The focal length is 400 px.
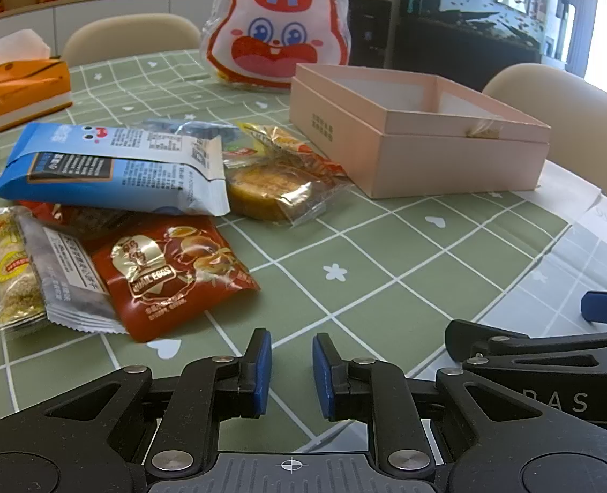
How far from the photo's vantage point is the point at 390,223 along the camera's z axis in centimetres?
26.7

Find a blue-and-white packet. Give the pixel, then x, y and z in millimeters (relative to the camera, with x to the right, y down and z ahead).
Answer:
(112,167), at (-110, -46, 211)

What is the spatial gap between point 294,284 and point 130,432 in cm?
14.2

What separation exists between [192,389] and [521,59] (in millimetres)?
2149

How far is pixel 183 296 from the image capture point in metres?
0.178

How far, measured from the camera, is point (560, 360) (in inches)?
4.08

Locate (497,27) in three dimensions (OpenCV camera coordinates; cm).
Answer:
(106.8, -118.7, 176.6)

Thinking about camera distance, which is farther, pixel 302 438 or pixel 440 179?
pixel 440 179

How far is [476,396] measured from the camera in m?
0.087

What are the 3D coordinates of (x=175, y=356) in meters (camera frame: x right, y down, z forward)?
(-0.055, 0.047, 0.162)

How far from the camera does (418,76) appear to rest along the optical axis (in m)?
0.459

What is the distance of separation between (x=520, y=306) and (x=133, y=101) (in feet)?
1.659

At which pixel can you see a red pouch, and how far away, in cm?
(174, 277), 18.4 cm

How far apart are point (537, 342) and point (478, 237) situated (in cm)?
15.1

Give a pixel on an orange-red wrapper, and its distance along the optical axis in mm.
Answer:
(294,148), 274 mm

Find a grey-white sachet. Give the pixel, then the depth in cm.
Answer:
(75, 285), 15.9 cm

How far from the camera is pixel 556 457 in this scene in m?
0.054

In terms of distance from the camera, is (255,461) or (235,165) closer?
(255,461)

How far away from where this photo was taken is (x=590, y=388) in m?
0.089

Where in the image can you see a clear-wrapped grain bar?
(10, 274)

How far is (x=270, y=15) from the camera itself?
49.4cm
